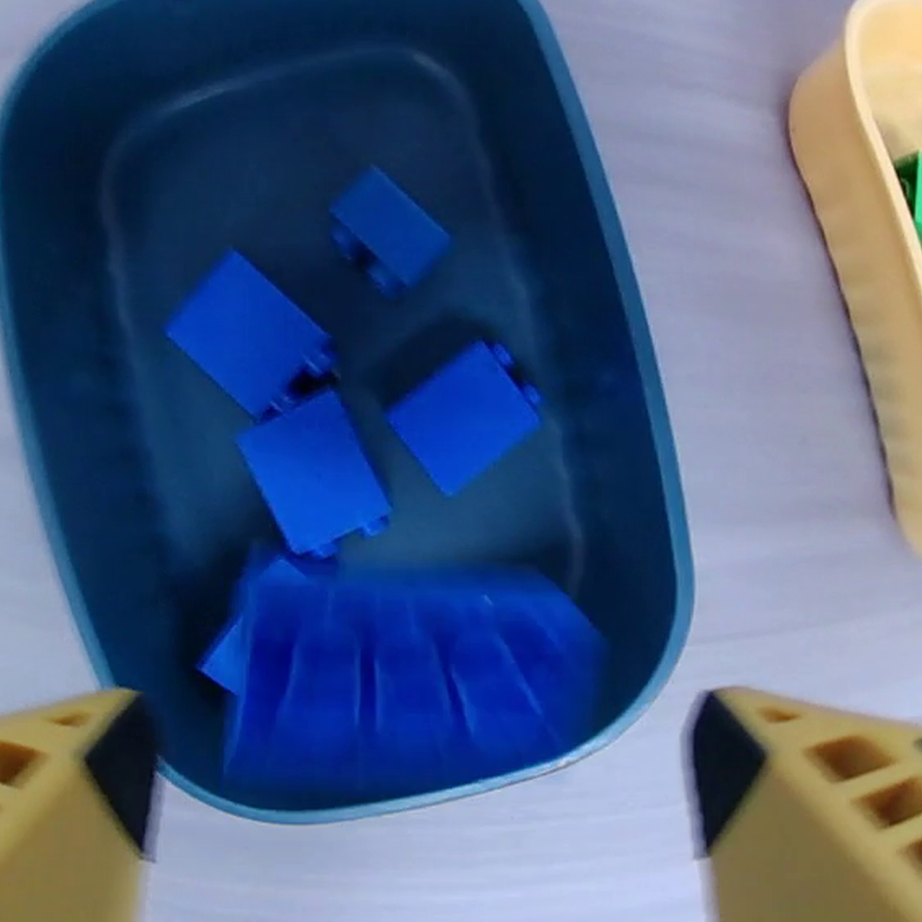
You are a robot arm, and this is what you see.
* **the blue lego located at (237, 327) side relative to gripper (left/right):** left
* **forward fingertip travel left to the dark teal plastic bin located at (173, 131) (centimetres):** 18.2
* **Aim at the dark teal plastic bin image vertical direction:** up
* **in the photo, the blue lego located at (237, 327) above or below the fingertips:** above
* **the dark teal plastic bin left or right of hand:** left
